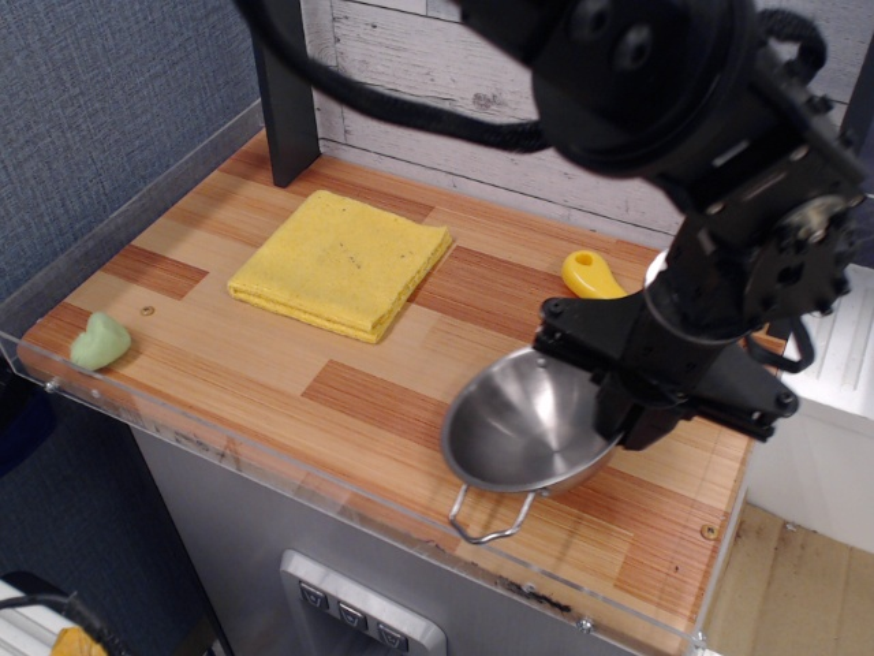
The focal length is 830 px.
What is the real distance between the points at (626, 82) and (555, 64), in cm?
1.9
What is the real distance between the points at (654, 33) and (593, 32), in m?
0.015
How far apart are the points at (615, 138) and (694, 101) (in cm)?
1.7
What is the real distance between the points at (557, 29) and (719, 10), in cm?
3.6
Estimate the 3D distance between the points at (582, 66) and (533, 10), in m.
0.014
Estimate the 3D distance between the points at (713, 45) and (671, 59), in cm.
0.8
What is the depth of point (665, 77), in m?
0.160
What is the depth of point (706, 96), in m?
0.159
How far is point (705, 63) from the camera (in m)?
0.156
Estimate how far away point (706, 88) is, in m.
0.157
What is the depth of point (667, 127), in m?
0.162
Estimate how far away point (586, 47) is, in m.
0.144
